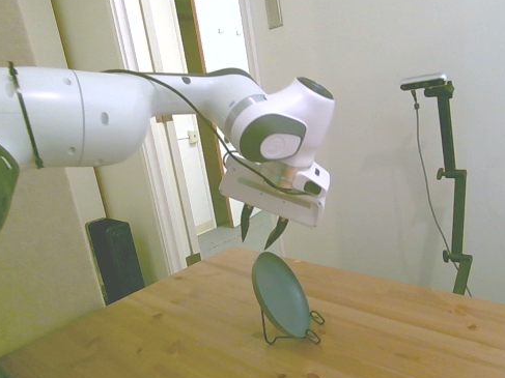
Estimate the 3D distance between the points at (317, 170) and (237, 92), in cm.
20.6
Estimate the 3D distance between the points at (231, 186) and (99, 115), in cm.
33.7
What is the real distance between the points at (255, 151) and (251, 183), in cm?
15.4
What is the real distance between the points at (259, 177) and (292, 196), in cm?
6.9
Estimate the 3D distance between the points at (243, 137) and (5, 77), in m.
0.281
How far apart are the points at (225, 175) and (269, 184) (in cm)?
8.3
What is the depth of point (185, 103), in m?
0.615
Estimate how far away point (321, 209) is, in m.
0.739
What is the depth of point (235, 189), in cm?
74.8
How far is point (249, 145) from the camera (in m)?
0.587
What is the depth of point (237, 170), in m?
0.727
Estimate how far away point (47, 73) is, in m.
0.417
